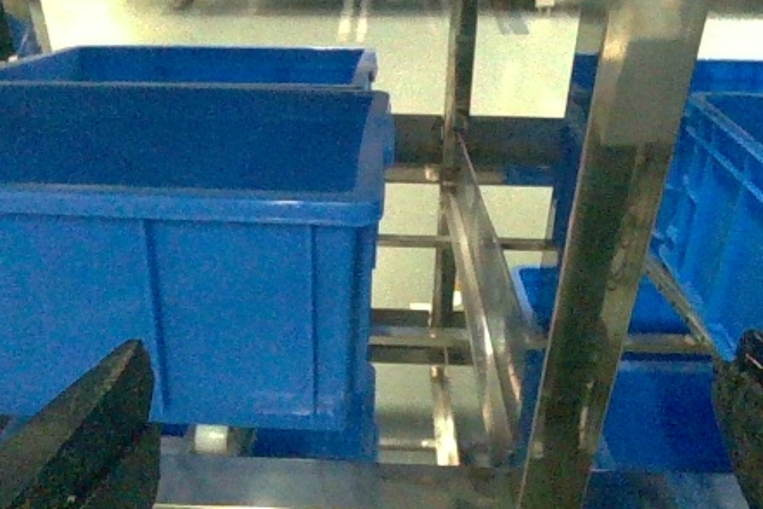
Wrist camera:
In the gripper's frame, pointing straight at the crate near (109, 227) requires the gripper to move down.
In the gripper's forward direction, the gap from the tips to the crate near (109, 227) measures 10.7 in.
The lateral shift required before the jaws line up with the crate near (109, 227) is 6.7 in left.
